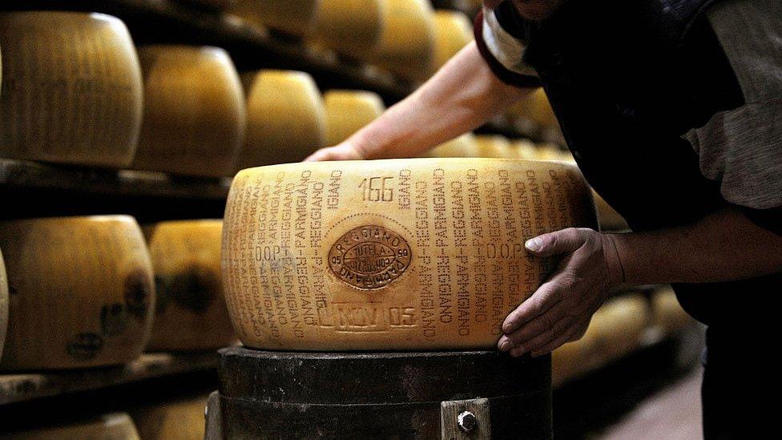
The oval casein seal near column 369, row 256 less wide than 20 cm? Yes
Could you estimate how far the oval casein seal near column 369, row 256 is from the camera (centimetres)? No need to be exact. 179
